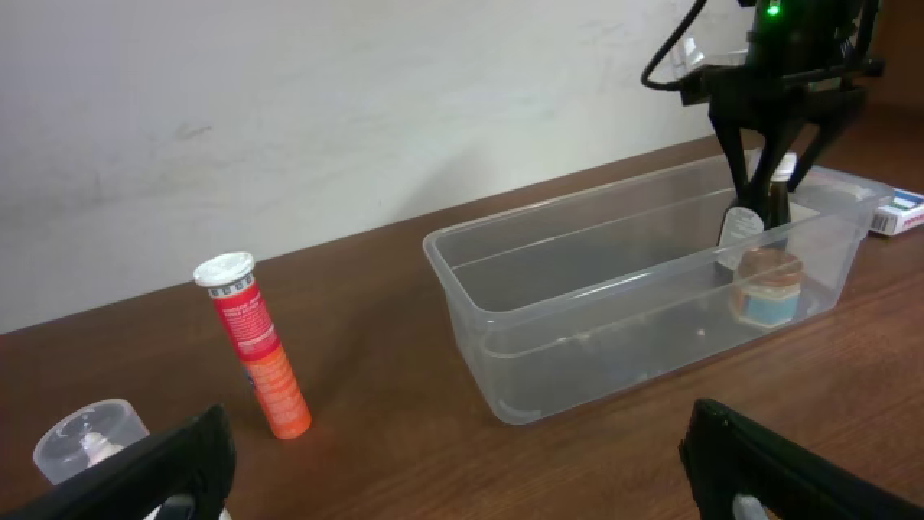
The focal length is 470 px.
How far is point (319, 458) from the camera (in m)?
0.316
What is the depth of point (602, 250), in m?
0.416
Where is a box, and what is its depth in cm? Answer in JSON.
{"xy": [579, 273], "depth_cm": 41.8}
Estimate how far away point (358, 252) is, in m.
0.596
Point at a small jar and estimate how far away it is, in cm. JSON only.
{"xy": [768, 273], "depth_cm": 32.6}
